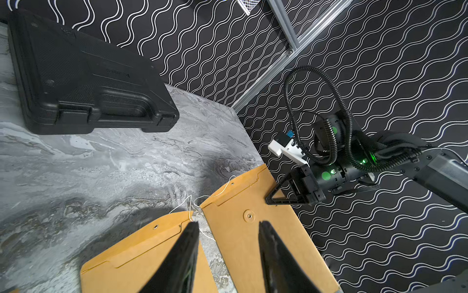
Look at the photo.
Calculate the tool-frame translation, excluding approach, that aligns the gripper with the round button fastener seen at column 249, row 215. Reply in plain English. Move the gripper 39mm to the right and 195mm down.
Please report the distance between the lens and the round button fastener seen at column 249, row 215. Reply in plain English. It's roughly 335mm from the lens.
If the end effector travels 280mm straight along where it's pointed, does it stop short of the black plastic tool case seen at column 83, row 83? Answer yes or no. No.
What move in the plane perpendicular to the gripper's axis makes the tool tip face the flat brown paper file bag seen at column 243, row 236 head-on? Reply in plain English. 26mm to the right and 221mm down, roughly.
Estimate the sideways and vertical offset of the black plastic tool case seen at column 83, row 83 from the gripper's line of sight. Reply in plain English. Just 218mm to the left and 46mm up.
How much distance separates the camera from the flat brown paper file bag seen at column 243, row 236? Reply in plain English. 325mm or so.
